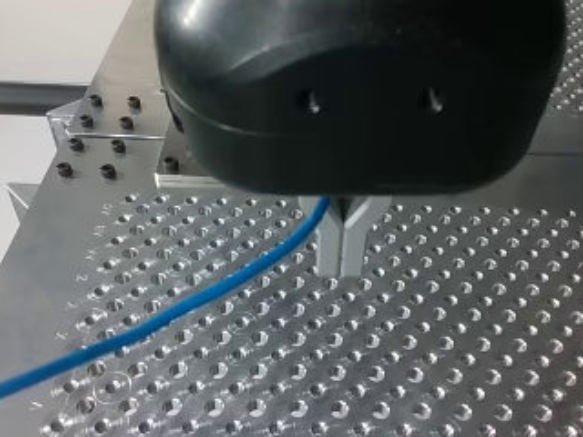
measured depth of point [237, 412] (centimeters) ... 26.1
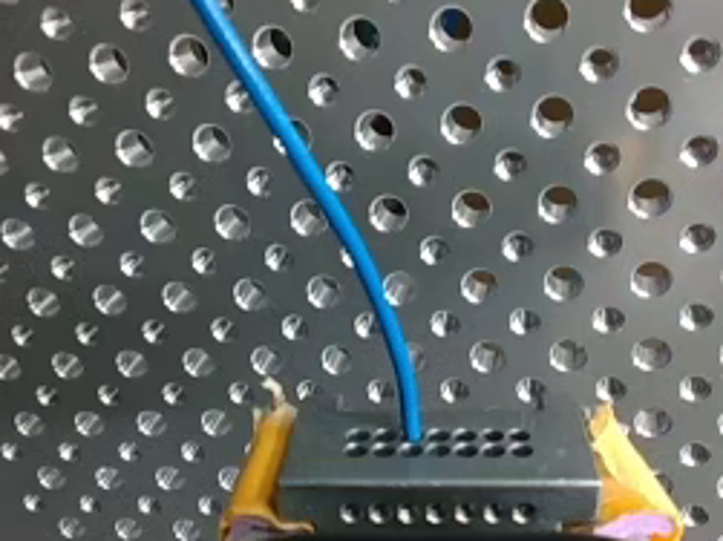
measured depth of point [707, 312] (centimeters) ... 20.1
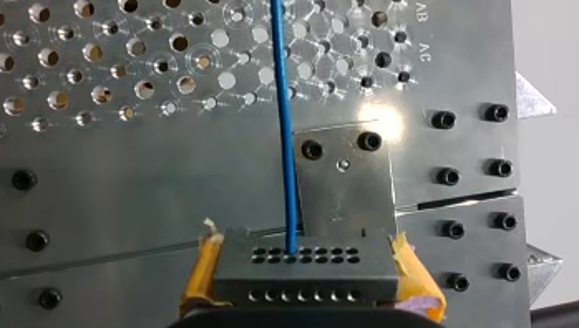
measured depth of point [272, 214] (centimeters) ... 25.9
